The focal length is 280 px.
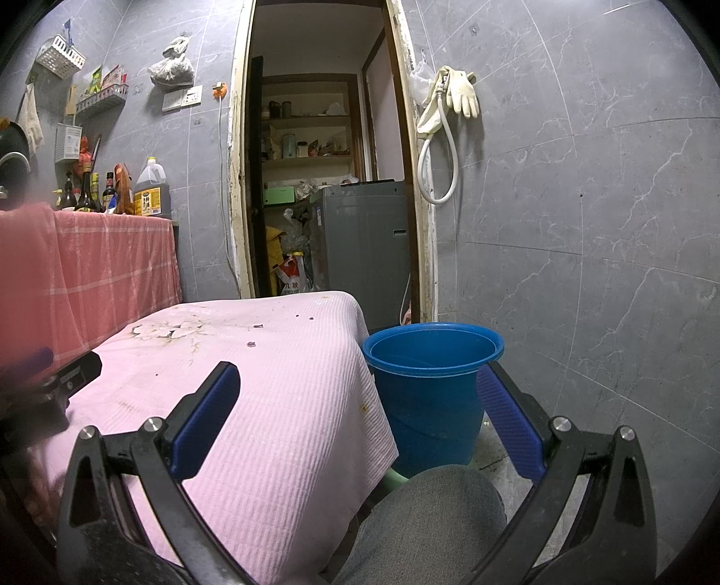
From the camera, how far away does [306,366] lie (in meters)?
0.267

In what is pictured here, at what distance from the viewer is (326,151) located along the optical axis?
6.868 ft

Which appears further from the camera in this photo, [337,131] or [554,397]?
[337,131]

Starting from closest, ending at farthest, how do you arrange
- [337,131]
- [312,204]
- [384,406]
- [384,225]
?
[384,406] < [384,225] < [312,204] < [337,131]

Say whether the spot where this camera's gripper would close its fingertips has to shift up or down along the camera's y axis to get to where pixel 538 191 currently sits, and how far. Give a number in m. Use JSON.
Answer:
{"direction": "up", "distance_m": 0.293}

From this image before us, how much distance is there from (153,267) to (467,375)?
78.7 cm

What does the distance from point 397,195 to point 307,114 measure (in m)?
1.336

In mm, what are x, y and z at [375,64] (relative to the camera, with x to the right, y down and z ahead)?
(153, -1645, 1558)

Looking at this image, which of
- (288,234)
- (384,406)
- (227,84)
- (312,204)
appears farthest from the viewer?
(288,234)

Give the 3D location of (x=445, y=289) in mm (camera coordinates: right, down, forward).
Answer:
(366, 11, 1082)

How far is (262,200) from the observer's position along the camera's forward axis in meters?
1.738

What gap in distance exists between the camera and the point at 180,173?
78.3 centimetres

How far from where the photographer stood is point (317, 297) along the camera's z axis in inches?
20.49

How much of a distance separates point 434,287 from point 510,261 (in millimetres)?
369

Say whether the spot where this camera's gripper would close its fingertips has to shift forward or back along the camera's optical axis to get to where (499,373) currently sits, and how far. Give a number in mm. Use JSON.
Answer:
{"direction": "back", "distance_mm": 32}

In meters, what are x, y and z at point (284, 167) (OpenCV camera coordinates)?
(-0.568, -0.959, 2.034)

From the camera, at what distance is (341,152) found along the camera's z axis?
211.3cm

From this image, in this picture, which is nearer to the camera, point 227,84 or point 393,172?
point 227,84

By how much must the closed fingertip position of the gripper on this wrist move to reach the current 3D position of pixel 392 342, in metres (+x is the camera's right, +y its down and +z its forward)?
(0.080, 0.084, 0.458)

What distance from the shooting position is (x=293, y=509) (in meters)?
0.137

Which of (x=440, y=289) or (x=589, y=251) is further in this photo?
(x=440, y=289)

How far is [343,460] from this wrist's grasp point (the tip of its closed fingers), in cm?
16.2

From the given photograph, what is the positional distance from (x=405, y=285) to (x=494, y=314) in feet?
2.097

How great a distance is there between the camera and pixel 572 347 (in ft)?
1.740

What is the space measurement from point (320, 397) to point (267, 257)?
1619mm

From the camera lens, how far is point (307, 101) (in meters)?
1.982

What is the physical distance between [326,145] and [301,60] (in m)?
0.846
